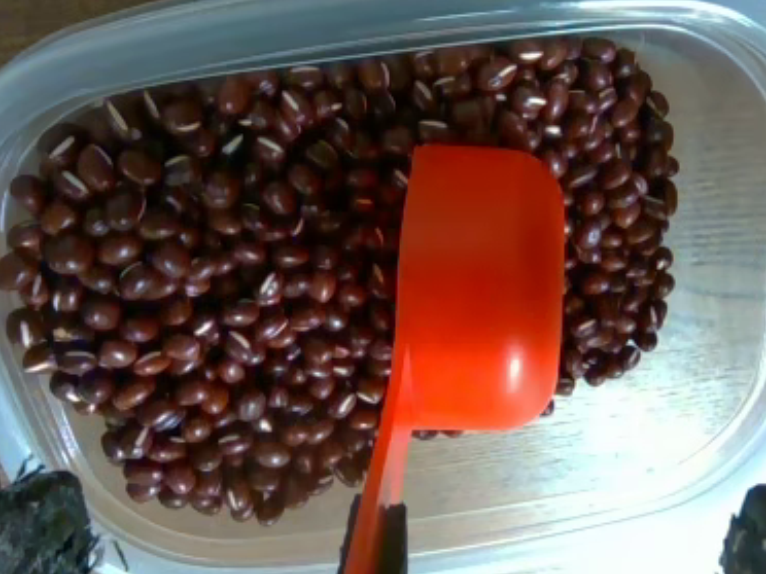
Is the container near 668,445 neither right of the centre nor in the exact middle of the photo? -> no
Does moving the container near 668,445 to the image centre require increasing its x-coordinate? -> no
